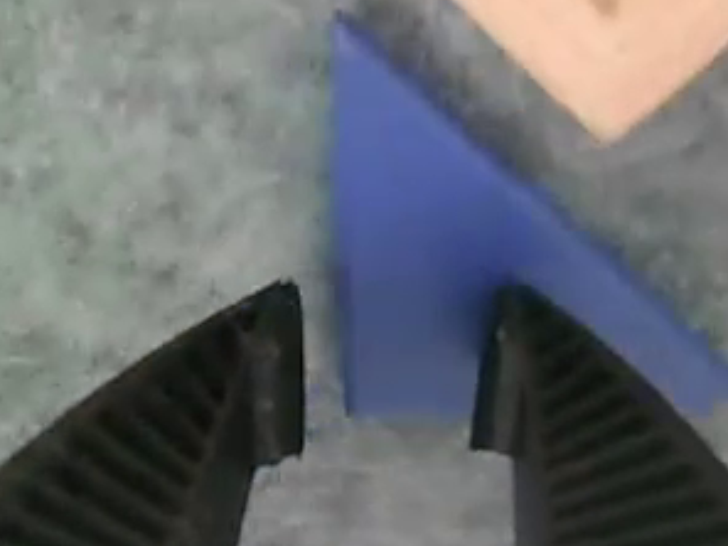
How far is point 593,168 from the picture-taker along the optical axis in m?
0.126

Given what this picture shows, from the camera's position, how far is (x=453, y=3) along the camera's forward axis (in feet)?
0.382

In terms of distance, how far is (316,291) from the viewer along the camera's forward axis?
5.27 inches

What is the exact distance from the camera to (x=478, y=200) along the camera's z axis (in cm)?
12.3

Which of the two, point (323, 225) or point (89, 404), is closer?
point (89, 404)

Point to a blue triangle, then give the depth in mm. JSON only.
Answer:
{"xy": [434, 249], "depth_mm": 127}

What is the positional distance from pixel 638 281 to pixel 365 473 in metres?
0.043

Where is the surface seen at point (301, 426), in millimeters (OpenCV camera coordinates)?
(-7, 17, 127)

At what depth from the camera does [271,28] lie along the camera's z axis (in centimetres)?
11.8

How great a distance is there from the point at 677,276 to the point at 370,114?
43 millimetres

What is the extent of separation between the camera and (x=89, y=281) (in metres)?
0.133

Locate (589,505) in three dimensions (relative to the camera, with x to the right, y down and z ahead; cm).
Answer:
(1.9, 2.0, 9.7)

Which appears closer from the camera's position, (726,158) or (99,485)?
(99,485)

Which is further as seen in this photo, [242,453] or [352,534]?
[352,534]

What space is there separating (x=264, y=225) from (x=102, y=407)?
0.106 ft

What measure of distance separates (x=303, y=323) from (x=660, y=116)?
4.9 cm

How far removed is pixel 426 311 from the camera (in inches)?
5.16

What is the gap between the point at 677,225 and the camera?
0.129 metres
